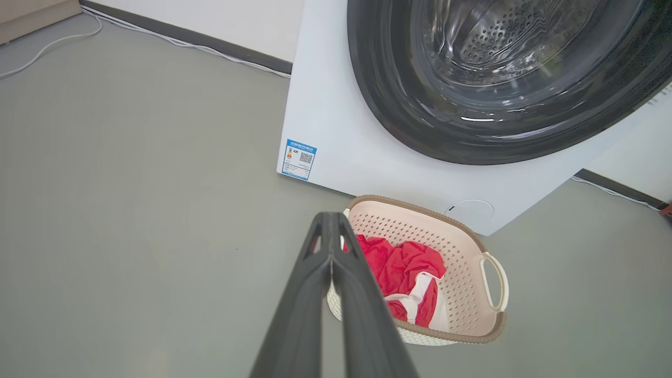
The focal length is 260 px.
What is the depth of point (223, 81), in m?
0.923
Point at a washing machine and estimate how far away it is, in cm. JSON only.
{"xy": [463, 97], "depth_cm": 46.4}
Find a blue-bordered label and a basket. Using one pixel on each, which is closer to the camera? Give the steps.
Blue-bordered label: at (300, 153), depth ≈ 62.6 cm
Basket: at (386, 218), depth ≈ 56.8 cm
Comparison: 56.8 < 62.6
Closer: basket
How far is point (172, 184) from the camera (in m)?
0.594
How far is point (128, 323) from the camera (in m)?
0.404
